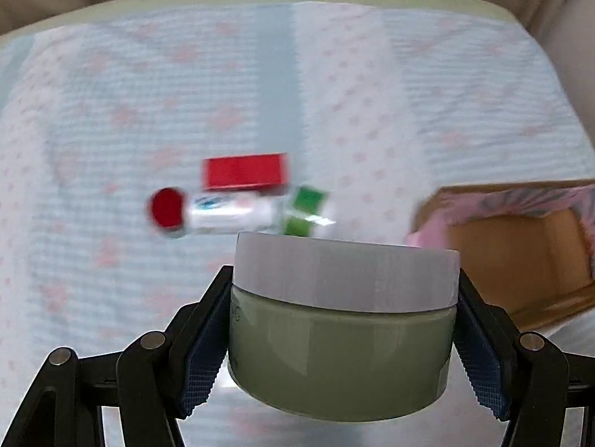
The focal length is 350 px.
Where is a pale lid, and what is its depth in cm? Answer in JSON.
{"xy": [310, 272], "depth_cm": 7.5}
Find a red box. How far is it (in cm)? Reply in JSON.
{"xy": [254, 171], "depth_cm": 41.3}
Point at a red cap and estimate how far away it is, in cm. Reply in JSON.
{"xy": [166, 206], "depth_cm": 38.2}
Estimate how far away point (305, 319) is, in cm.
7.4
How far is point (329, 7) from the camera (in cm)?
61.8
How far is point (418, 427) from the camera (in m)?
0.33
